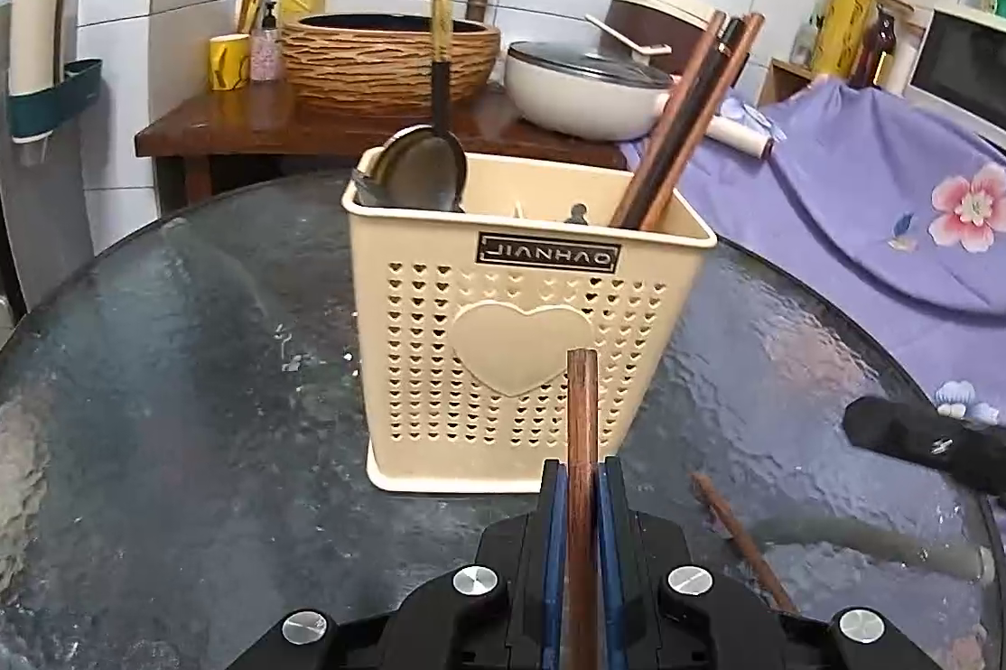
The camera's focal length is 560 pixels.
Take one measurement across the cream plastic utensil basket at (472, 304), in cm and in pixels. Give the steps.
Actual span ≈ 13.2 cm
Edge pixels: (359, 335), (684, 304)
Span in the image = √((684 - 359)² + (335 - 304)²) = 326 px
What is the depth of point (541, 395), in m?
0.243
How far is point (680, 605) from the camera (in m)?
0.074
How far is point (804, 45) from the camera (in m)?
1.182
